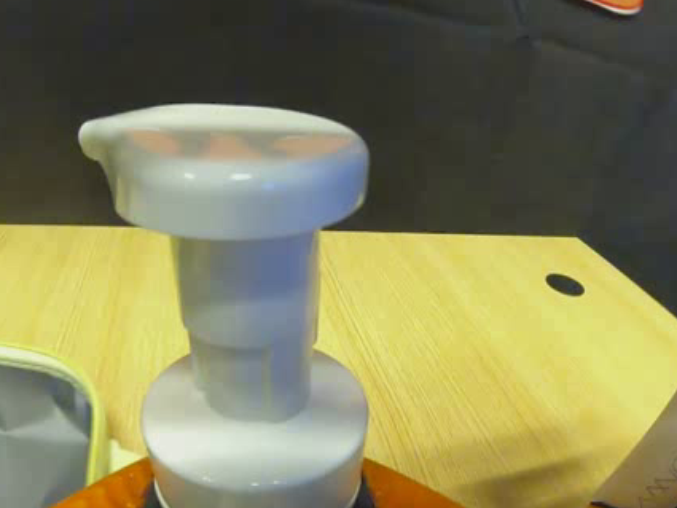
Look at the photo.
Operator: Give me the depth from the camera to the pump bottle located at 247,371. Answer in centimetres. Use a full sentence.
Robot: In this image, the depth of the pump bottle located at 247,371 is roughly 8.3 cm.
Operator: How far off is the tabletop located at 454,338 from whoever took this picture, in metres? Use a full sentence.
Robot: From the viewpoint of this photo, the tabletop located at 454,338 is 0.504 m away.
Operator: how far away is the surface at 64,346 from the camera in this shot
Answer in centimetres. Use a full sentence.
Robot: The distance between the lens and the surface at 64,346 is 39.8 cm.
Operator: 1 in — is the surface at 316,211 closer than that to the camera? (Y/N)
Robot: N
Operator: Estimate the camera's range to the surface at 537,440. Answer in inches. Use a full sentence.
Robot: The surface at 537,440 is at a depth of 15.4 in.
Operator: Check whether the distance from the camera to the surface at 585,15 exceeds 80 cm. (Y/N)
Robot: N
